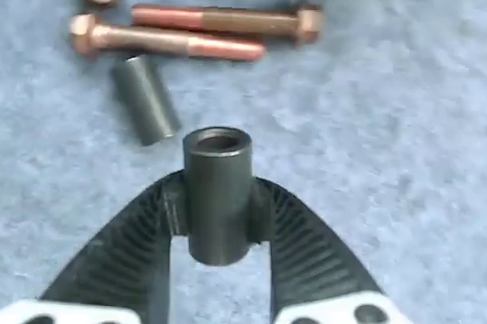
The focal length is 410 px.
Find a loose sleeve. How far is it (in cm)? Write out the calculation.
Pixel: (145, 98)
Edges: (126, 58), (163, 138)
Size in pixels = sqrt((163 - 126)^2 + (138 - 58)^2) = 88 px
Real size: about 3.6 cm
Distance from the camera = focal length * real size / size in pixels = 410 * 3.6 / 88 = 16.8 cm
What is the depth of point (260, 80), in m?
0.185
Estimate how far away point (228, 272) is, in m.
0.193
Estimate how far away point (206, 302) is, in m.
0.194
